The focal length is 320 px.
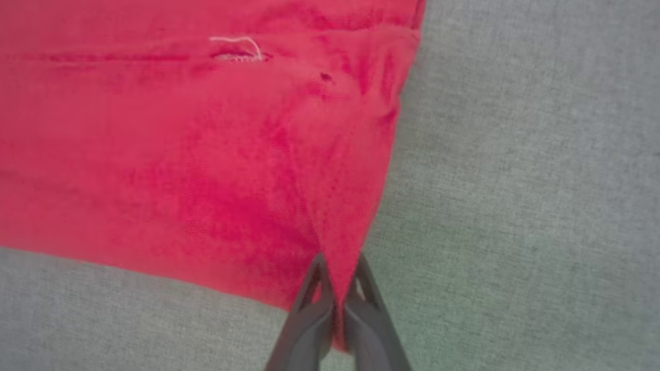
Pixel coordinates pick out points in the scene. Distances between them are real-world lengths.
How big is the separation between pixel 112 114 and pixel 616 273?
0.226 m

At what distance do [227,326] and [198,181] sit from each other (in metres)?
0.068

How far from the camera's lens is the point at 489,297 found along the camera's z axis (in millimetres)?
133

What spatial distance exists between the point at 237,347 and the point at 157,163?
9.0 centimetres

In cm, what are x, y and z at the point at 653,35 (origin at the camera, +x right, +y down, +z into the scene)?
(14.7, -6.8, 14.1)

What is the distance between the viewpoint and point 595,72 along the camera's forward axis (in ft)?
0.466

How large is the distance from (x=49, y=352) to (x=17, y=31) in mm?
159

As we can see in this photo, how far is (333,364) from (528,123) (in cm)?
13.7

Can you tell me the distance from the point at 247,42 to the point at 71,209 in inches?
4.24

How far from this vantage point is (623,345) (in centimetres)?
12.5

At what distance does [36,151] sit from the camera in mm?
141

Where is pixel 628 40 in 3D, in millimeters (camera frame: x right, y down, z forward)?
(135, -65, 142)

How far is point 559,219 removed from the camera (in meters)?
0.134

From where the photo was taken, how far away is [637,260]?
0.129 m

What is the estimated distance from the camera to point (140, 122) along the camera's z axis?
0.139 m

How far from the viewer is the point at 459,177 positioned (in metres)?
0.140

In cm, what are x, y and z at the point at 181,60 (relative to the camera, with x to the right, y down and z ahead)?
(-6.4, -5.4, 14.0)

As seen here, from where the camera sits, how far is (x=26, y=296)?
157 millimetres
